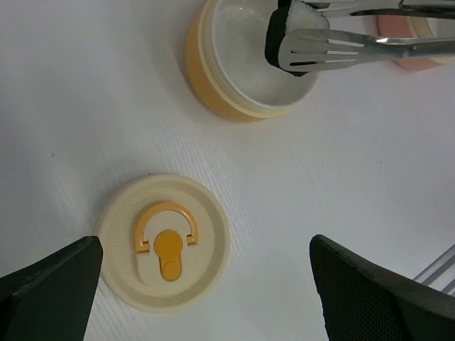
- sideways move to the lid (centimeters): left: 3.2
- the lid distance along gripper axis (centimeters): 9.0
